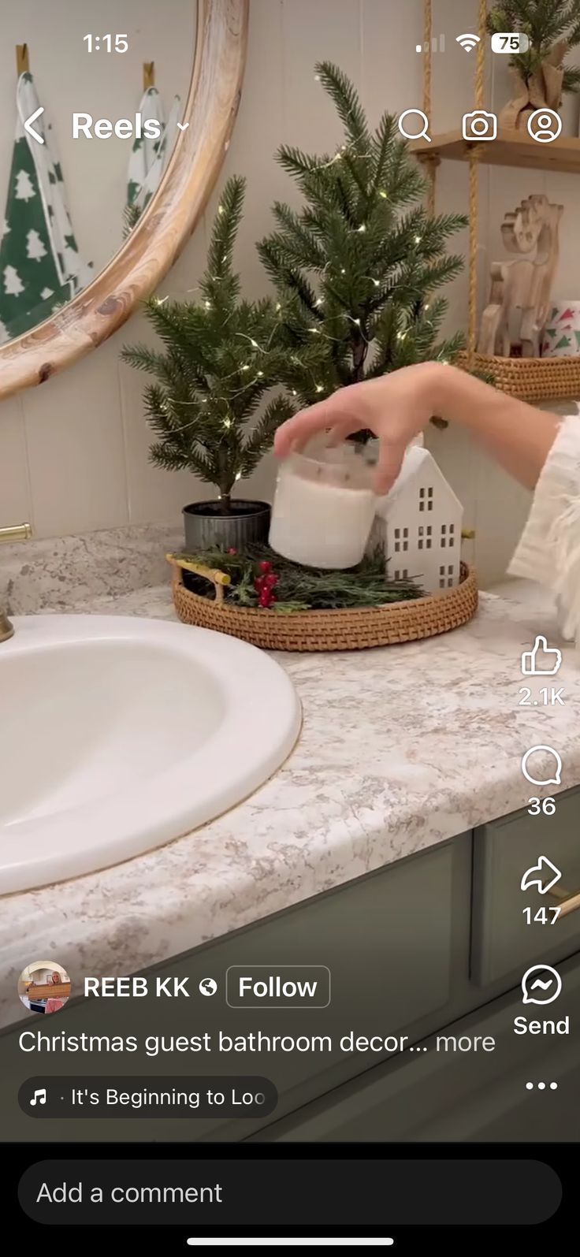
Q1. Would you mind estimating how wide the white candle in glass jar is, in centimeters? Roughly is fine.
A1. 11 centimetres or so.

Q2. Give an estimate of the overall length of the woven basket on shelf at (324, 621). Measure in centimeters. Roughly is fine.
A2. About 27 centimetres, I think.

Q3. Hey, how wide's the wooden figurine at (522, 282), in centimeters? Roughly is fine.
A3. Roughly 7 centimetres.

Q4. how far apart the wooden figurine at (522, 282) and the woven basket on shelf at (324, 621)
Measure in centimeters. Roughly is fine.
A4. Straight line: 59 centimetres.

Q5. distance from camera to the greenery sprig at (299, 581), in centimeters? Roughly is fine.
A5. Depth: 124 centimetres.

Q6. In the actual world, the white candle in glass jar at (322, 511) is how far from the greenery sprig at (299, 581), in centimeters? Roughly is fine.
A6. Best guess: 7 centimetres.

